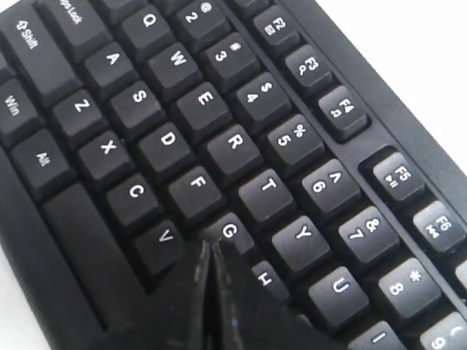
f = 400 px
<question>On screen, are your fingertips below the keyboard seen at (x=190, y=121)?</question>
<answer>yes</answer>
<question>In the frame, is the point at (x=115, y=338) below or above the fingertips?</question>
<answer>below</answer>
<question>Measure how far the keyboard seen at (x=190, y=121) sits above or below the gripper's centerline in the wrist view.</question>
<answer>43 millimetres up</answer>
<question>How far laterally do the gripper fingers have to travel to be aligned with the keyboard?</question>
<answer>6 millimetres to the left</answer>
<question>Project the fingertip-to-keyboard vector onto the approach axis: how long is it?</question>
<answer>37 millimetres</answer>
